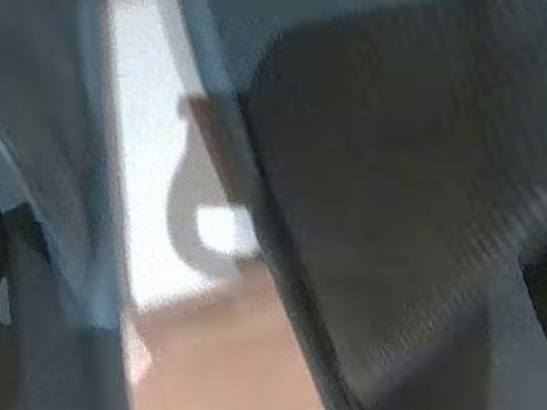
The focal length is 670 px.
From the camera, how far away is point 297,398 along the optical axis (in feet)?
0.731

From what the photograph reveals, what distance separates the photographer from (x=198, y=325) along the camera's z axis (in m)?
0.218

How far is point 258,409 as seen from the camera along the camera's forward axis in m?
0.219

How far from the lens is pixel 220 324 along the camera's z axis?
0.722 feet
